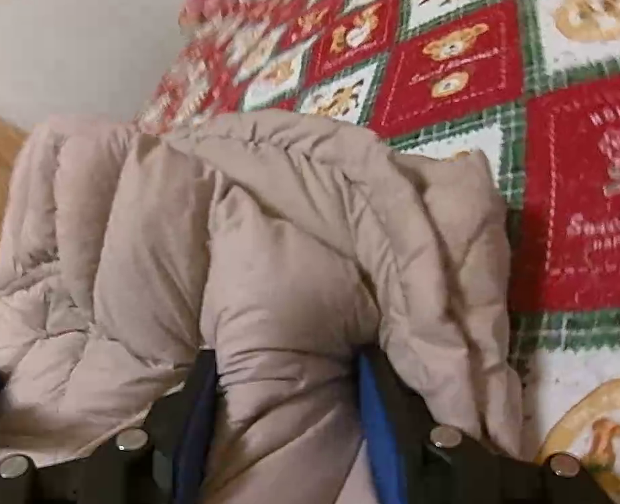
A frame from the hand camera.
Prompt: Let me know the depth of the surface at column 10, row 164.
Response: 1354 millimeters

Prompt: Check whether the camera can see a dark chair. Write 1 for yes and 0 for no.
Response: 0

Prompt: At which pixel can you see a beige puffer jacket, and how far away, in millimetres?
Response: column 274, row 271, 108 millimeters

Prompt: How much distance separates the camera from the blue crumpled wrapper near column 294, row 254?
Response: no blue crumpled wrapper visible

